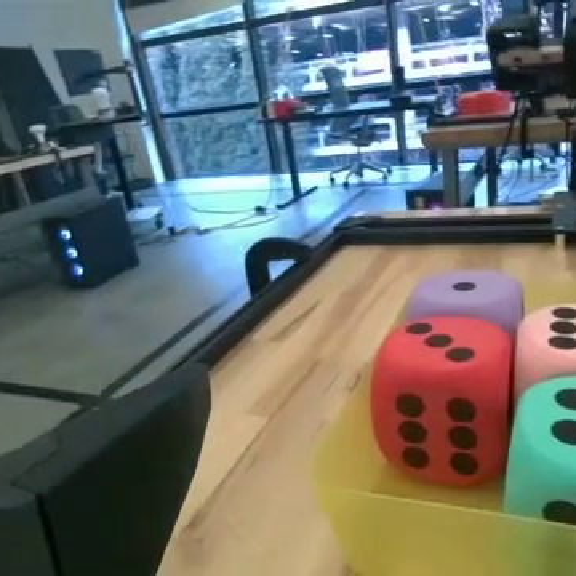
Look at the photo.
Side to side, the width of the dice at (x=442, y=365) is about 8 cm.
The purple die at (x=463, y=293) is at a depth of 38 cm.
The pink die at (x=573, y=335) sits 30 cm from the camera.
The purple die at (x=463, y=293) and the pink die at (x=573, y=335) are 9 cm apart.
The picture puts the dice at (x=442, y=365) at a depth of 29 cm.
